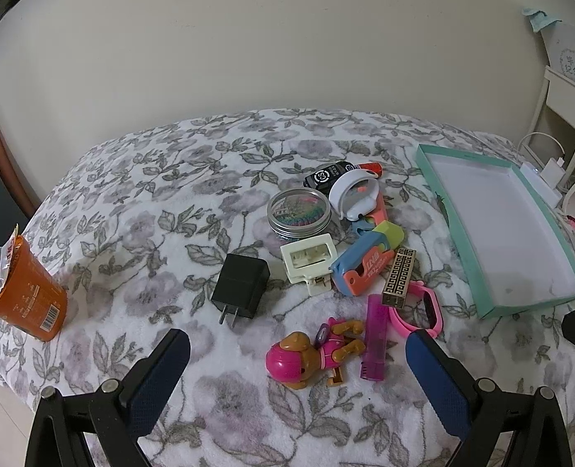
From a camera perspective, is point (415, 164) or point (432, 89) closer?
point (415, 164)

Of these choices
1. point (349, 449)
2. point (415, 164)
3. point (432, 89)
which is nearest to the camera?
point (349, 449)

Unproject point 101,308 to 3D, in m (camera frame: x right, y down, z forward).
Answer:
(-0.231, 0.085, 0.242)

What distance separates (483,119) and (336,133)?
1.433ft

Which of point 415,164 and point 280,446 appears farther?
point 415,164

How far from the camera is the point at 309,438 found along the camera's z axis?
15.0 centimetres

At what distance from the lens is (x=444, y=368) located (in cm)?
6.8

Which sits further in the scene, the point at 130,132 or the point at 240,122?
the point at 130,132

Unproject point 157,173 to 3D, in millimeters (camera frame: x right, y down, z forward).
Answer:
(-241, -116, 422)

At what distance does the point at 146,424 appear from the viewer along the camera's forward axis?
5.7cm

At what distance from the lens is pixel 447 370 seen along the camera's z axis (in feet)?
0.217

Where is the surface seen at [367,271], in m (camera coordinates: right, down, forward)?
(0.075, 0.034, 0.227)

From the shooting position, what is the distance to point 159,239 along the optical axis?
1.006 feet

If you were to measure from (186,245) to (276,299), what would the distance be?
5.34 inches

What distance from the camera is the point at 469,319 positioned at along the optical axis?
20.0 centimetres

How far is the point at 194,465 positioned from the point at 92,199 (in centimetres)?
49.8

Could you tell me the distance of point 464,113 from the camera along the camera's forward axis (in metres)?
0.483

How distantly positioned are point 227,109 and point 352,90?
1.006 ft

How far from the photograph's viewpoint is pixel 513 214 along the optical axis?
288mm

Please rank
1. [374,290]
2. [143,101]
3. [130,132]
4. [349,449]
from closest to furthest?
[349,449] → [374,290] → [143,101] → [130,132]

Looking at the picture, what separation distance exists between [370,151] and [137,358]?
0.438 m

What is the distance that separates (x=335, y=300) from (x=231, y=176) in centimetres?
25.1

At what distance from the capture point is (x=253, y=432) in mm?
157
